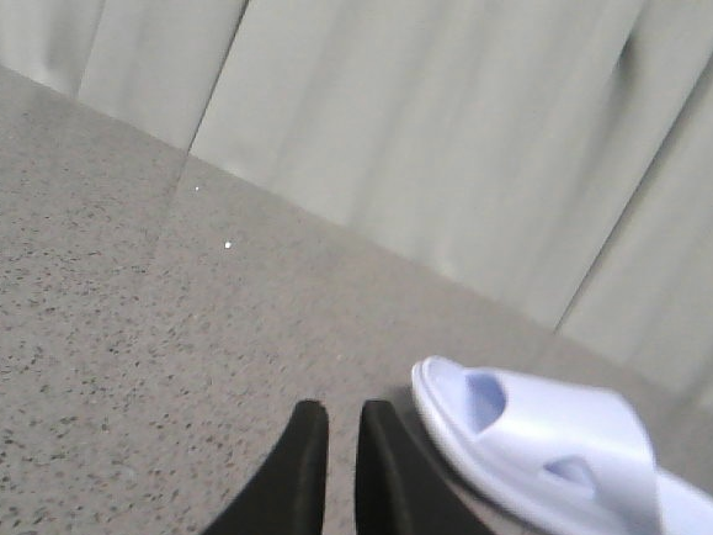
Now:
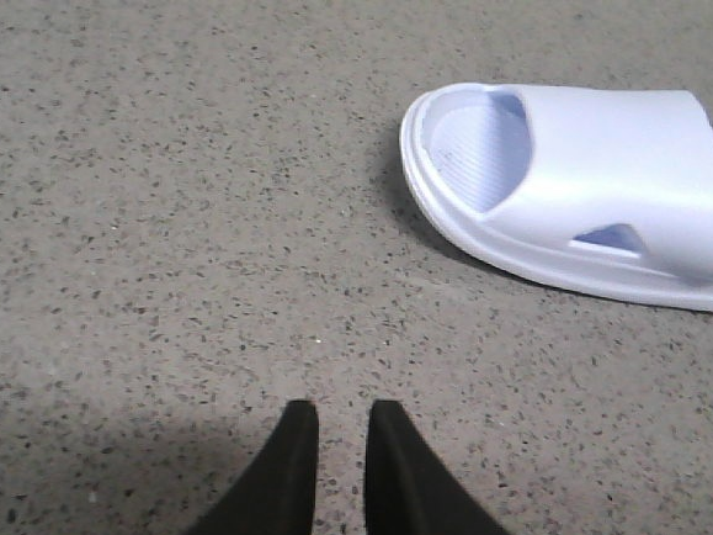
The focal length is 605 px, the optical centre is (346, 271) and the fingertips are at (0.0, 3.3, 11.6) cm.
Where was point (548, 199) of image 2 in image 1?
[521, 433]
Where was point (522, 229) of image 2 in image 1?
[504, 451]
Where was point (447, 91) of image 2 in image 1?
[441, 360]
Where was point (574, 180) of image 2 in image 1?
[538, 421]
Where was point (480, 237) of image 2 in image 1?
[473, 455]
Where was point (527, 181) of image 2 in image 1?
[505, 418]
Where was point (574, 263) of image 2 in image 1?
[543, 494]
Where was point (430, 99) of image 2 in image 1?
[431, 359]
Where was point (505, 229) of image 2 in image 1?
[491, 449]
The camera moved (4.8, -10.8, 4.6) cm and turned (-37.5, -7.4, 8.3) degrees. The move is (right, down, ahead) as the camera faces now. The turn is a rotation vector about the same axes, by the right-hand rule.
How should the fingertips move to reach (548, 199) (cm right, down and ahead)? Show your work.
In image 1: (521, 433)
Lens distortion: small
Corrected for the turn = (521, 433) rotated by (37.5, 7.4, -8.3) degrees = (619, -19)
Disparity in y = -19 - 199 = -218 px
Pixels from centre = -19 - 271 = -290 px
Depth = (focal length * move down - pixels from centre * move ahead) / disparity = (605 * (-10.8) - (-290) * 4.6) / (-218) = (-6534 - (-1334)) / (-218) = -5200 / (-218) = 23.9 cm
Right of the camera = (x - centre x) * depth / focal length = (548 - 346) * 23.9 / 605 = 8.0 cm
Down from the camera = (y - centre y) * depth / focal length = (199 - 271) * 23.9 / 605 = -2.8 cm
From the fingertips = (right, down, depth) - fingertips = (8.0, -2.8, 23.9) - (0.0, 3.3, 11.6) = (8.0, -6.1, 12.3) cm
If I closed now, would that point be between the fingertips? no
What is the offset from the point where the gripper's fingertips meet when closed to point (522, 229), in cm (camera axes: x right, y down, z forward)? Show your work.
In image 1: (504, 451)
Lens distortion: small
Corrected for the turn = (504, 451) rotated by (37.5, 7.4, -8.3) degrees = (597, 5)
Disparity in y = 5 - 229 = -224 px
Pixels from centre = 5 - 271 = -266 px
Depth = (focal length * move down - pixels from centre * move ahead) / disparity = (605 * (-10.8) - (-266) * 4.6) / (-224) = (-6534 - (-1223.6)) / (-224) = -5310.4 / (-224) = 23.7 cm
Right of the camera = (x - centre x) * depth / focal length = (522 - 346) * 23.7 / 605 = 6.9 cm
Down from the camera = (y - centre y) * depth / focal length = (229 - 271) * 23.7 / 605 = -1.6 cm
From the fingertips = (right, down, depth) - fingertips = (6.9, -1.6, 23.7) - (0.0, 3.3, 11.6) = (6.9, -4.9, 12.1) cm
If I closed now, would that point be between the fingertips? no
